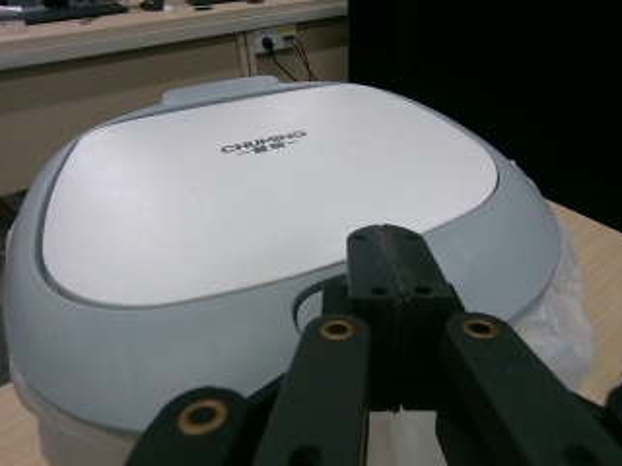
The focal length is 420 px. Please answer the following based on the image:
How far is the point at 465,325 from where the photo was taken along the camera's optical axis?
0.234 ft

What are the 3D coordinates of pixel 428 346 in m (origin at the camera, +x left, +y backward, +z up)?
(-0.023, -0.081, -0.022)

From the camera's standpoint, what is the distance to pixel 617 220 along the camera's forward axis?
2.914 ft

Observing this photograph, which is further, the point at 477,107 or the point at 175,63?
the point at 175,63

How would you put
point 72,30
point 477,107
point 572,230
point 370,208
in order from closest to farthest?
point 370,208 → point 572,230 → point 477,107 → point 72,30

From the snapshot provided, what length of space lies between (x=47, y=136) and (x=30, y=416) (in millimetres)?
1215

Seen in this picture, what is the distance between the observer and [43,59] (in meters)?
1.229

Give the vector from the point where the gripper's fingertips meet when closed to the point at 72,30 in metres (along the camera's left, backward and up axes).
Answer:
(0.703, -1.163, 0.595)

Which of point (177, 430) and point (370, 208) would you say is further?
point (370, 208)

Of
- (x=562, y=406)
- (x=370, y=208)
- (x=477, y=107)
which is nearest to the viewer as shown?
(x=562, y=406)

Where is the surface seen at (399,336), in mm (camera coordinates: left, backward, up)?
(-17, -80, -20)

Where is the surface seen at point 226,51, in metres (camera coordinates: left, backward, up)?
(0.294, -1.514, 0.641)

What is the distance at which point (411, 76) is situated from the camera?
1252mm

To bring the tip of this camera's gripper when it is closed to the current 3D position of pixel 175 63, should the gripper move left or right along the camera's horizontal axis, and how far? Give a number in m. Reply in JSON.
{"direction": "left", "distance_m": 0.465}

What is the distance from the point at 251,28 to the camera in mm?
1458

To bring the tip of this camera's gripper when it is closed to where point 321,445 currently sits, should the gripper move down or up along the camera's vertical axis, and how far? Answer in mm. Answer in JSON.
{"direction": "down", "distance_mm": 18}

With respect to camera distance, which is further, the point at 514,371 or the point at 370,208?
the point at 370,208

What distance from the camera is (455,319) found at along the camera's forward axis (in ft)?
0.240

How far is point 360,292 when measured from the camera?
0.081 metres

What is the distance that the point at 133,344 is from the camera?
97 millimetres

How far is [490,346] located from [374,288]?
25 mm

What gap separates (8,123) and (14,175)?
6.49 inches

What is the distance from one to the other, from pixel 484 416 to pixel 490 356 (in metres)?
0.010

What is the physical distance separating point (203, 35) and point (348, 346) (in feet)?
5.077

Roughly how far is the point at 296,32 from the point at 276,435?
5.497 feet

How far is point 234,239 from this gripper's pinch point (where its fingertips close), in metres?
0.057

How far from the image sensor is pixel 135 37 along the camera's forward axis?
1323mm
